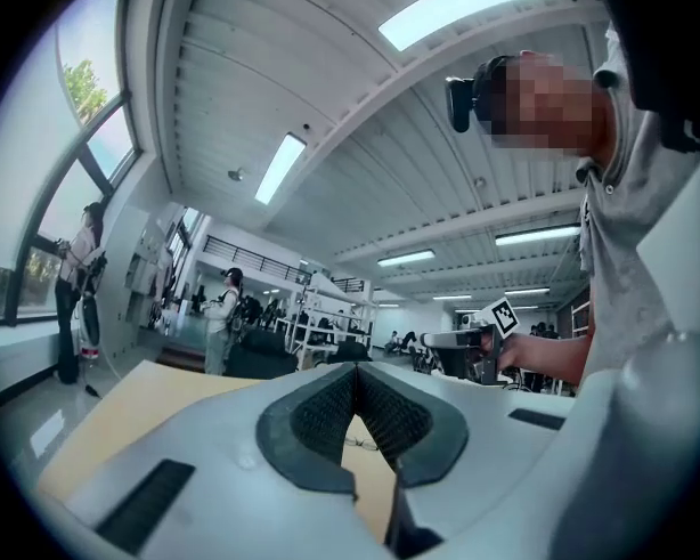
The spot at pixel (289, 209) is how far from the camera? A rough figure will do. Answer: It's roughly 276 centimetres from the lens.
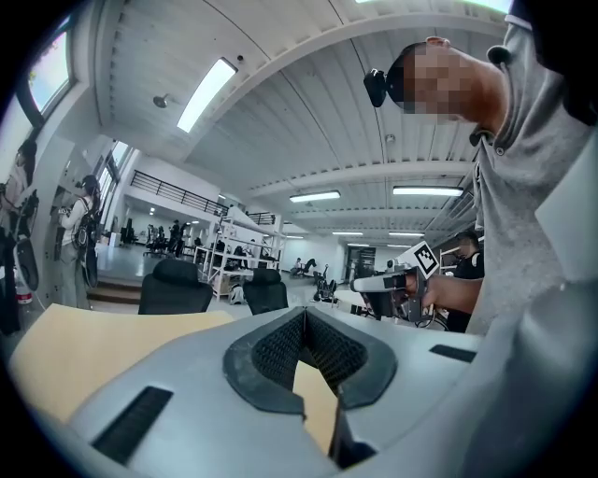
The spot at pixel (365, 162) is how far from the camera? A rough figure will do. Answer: It's roughly 209 centimetres from the lens.
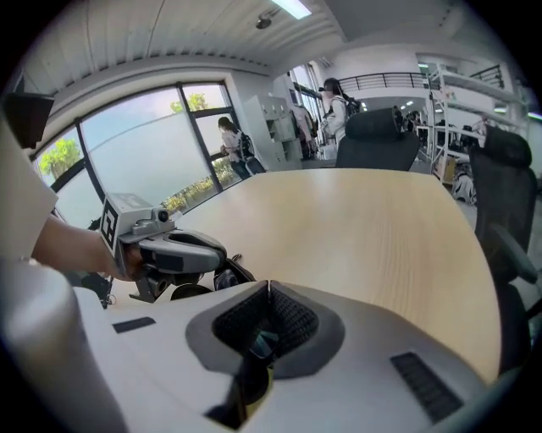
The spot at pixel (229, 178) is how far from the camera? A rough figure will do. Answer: It's roughly 247 centimetres from the lens.
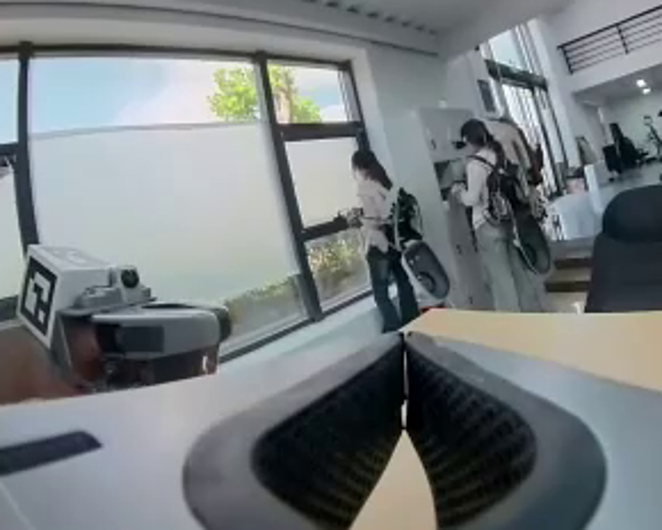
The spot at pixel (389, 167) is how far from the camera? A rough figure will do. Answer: It's roughly 298 centimetres from the lens.
